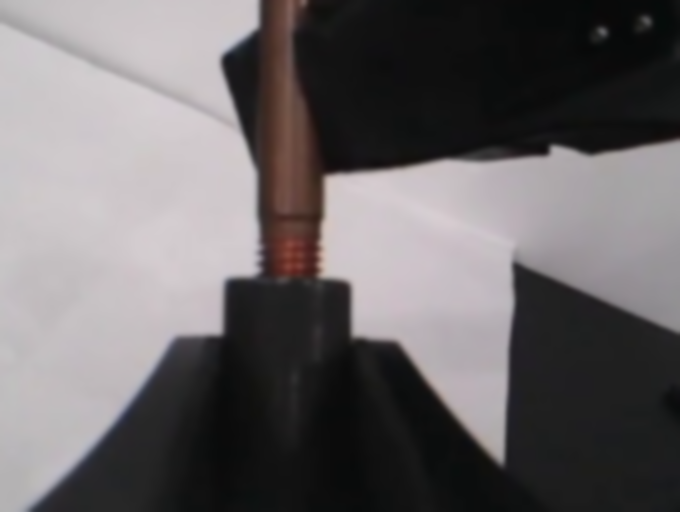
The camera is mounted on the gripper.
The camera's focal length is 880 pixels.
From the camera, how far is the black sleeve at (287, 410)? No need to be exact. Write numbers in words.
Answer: Eleven centimetres
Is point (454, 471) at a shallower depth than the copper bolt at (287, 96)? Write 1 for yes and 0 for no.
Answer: 1
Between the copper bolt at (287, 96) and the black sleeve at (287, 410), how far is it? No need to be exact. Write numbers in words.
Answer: Four centimetres
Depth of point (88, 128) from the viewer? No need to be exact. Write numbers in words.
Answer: Sixty-nine centimetres
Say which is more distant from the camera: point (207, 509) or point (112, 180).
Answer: Point (112, 180)
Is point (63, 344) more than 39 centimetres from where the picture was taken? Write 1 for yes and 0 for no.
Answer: 1
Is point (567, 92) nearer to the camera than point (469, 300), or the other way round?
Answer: Point (567, 92)
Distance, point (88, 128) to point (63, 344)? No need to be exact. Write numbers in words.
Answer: Twenty-four centimetres
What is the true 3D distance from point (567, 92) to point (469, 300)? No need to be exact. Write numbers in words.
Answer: Fifty-six centimetres
